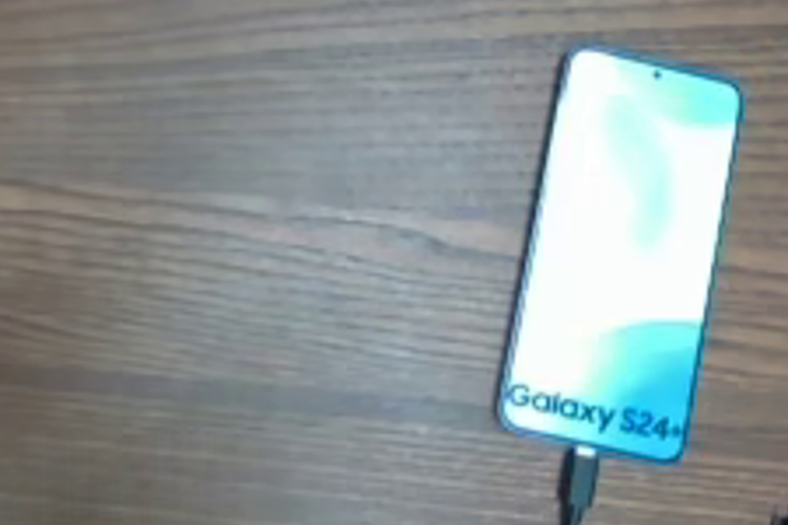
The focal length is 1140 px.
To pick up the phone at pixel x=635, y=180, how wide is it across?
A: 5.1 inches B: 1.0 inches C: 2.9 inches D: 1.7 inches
C
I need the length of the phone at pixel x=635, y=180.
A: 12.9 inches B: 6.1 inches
B
